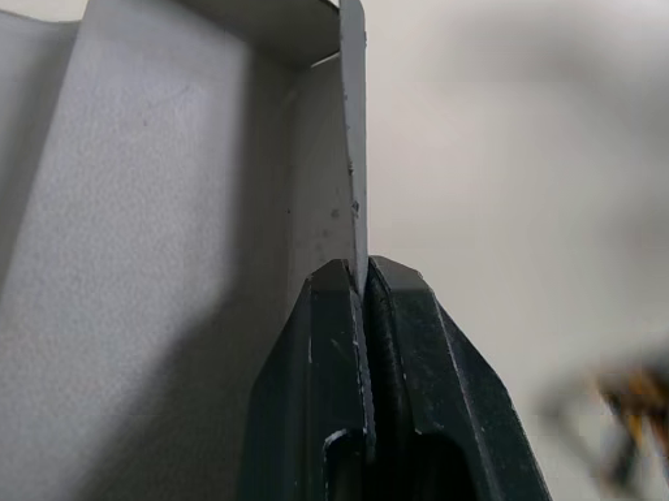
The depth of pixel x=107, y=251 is 9 centimeters.
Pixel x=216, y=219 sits 11 centimeters from the camera.
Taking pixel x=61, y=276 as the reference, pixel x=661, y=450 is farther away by 5 centimeters.
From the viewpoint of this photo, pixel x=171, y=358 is 9 centimeters away.
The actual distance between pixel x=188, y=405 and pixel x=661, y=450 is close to 12 centimeters.
